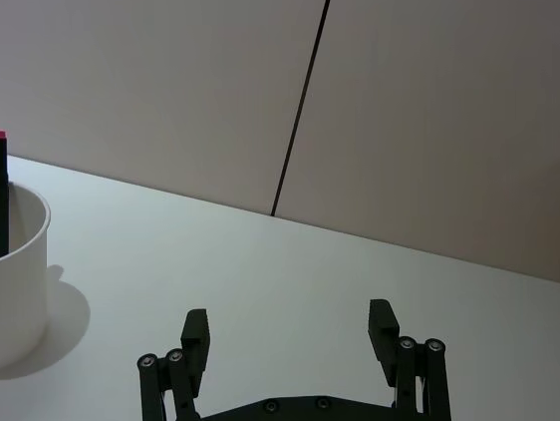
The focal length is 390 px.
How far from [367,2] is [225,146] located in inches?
7.66

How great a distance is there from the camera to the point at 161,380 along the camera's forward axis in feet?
0.468

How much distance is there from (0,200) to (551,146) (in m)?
0.457

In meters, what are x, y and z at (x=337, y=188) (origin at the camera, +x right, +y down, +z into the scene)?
(0.063, -0.025, 0.433)

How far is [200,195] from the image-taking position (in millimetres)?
461

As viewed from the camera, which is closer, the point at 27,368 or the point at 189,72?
the point at 27,368

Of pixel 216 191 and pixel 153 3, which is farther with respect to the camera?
pixel 216 191

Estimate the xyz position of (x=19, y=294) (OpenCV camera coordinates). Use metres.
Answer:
(-0.157, 0.051, 0.236)

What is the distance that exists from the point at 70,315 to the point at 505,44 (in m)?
0.423

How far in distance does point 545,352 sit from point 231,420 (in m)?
0.401

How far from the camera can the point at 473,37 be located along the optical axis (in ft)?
1.073

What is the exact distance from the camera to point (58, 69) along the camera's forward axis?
1.291 ft

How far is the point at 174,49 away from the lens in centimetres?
36.9

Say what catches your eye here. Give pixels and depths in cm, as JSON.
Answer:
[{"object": "white paper cup", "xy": [2, 280], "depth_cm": 21.7}]

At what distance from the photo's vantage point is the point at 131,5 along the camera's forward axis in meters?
0.351

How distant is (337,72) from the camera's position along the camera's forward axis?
362 millimetres

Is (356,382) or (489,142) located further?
(489,142)

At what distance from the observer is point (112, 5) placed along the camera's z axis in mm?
352
